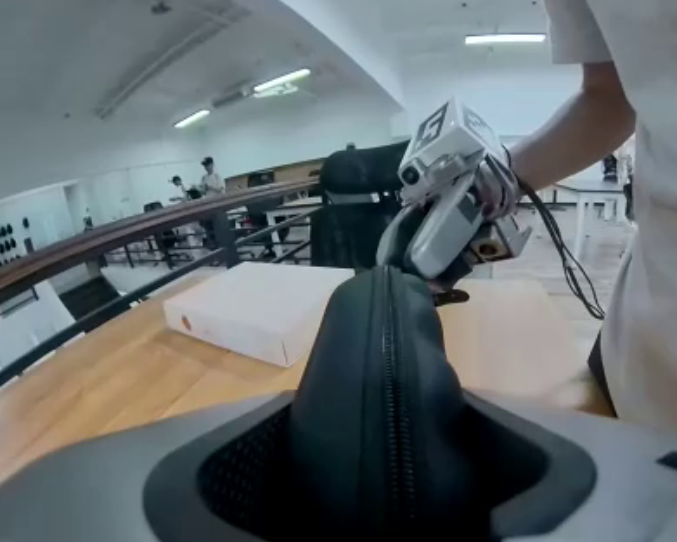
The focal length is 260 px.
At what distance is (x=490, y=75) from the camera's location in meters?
3.045

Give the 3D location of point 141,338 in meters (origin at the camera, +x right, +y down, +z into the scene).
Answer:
(-0.416, 0.141, 0.487)

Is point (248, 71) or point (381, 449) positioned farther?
point (248, 71)

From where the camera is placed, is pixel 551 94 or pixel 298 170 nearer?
pixel 551 94

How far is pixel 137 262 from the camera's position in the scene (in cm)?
399.6

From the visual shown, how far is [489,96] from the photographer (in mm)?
3188

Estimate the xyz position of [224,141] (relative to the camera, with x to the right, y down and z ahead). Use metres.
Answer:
(-2.467, -2.709, 5.076)

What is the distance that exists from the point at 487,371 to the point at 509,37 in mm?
4377

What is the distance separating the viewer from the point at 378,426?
0.256ft

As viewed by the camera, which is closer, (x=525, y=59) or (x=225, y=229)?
(x=225, y=229)

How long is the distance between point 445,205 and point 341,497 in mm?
182

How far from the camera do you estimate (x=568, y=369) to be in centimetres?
24.6

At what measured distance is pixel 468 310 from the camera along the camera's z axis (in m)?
0.421

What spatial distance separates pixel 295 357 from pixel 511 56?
495.3cm

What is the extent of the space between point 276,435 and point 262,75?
215.14 inches

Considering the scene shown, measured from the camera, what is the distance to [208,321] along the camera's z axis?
1.383ft

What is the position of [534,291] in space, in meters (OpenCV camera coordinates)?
(0.381, 0.043, 0.430)

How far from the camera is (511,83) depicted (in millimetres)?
2958

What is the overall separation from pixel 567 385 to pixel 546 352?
2.54 inches

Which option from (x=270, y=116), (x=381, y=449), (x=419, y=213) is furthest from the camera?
(x=270, y=116)

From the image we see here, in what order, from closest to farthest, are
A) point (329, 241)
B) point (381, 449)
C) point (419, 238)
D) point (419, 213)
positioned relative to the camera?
point (381, 449), point (419, 238), point (419, 213), point (329, 241)

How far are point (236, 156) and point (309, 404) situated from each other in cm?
593.8

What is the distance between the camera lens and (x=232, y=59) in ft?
10.908
